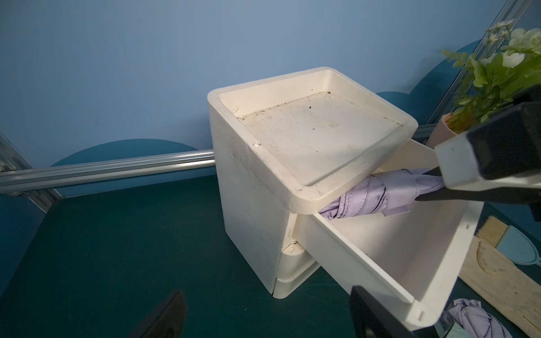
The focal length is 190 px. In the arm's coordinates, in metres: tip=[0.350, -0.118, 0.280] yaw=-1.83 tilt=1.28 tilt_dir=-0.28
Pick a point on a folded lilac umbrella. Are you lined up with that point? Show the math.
Folded lilac umbrella: at (378, 195)
Where the gripper would land if lowered straight down: below the picture
Gap right in the picture ≈ 0.130 m
Gap up in the picture ≈ 0.112 m
Picture right, in the arm's axes = (cos(yaw), sin(yaw)) = (cos(-1.83), sin(-1.83)) = (-0.256, -0.967)
Picture up, in the arm's axes = (-sin(yaw), cos(yaw)) = (0.967, -0.256)
Move = gap right * picture right + gap up * picture up = 0.130 * (-0.256, -0.967) + 0.112 * (0.967, -0.256) = (0.075, -0.154) m
Target = tip + move = (0.350, -0.118) + (0.075, -0.154) = (0.425, -0.272) m
Length of the move = sqrt(0.075^2 + (-0.154)^2) = 0.171 m
Lined up (within 0.02 m)? 0.171 >= 0.02, so no
